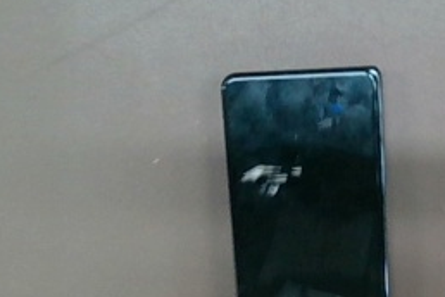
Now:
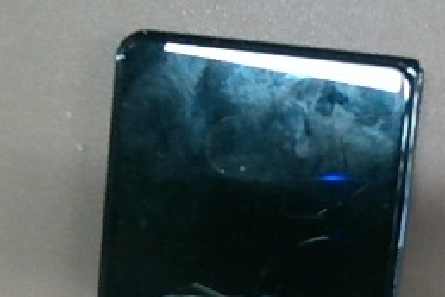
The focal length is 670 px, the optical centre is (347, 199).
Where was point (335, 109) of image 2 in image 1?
[338, 98]
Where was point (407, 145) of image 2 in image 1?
[378, 112]
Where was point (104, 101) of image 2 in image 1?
[215, 112]
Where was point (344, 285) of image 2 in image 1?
[357, 188]
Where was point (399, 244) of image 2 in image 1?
[382, 163]
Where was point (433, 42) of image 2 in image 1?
[384, 53]
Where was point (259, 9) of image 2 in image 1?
[289, 50]
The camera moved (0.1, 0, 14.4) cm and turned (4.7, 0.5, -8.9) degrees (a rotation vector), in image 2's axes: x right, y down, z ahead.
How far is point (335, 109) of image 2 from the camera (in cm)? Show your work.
Same point in image 1: (338, 98)
Lens distortion: small
With the camera's turn undone = (338, 98) rotated by (-4.7, -0.5, 8.9) degrees = (344, 153)
Disparity in y = 153 - 109 = 44 px
Pixels from centre = 153 - 199 = -46 px
Depth = (focal length × move down - pixels from centre × move ahead) / disparity = (670 × 0 - (-46) × 14.4) / 44 = (0 - (-662.4)) / 44 = 662.4 / 44 = 15.1 cm
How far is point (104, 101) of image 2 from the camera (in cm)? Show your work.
Same point in image 1: (215, 112)
Lens distortion: small
With the camera's turn undone = (215, 112) rotated by (-4.7, -0.5, 8.9) degrees = (221, 147)
Disparity in x = 221 - 104 = 117 px
Pixels from centre = 221 - 347 = -126 px
Depth = (focal length × move right - pixels from centre × move ahead) / disparity = (670 × 0.1 - (-126) × 14.4) / 117 = (67 - (-1814.4)) / 117 = 1881.4 / 117 = 16.1 cm
